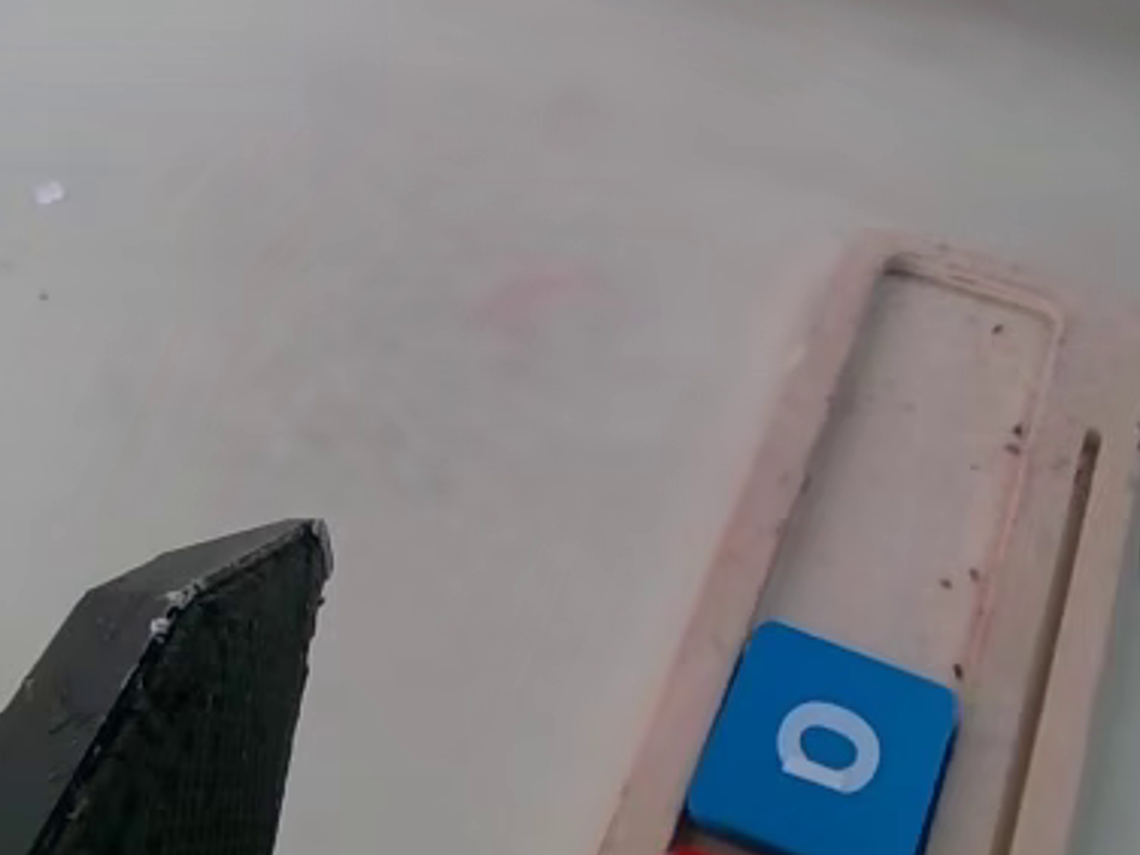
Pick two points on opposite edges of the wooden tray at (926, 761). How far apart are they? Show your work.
True span ≈ 6.2 cm
Endpoints: (656, 706), (1078, 792)
Span in the image = sqrt((1078 - 656)^2 + (792 - 706)^2) = 431 px
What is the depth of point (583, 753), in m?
0.178
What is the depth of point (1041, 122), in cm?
25.1
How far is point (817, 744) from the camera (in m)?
0.170
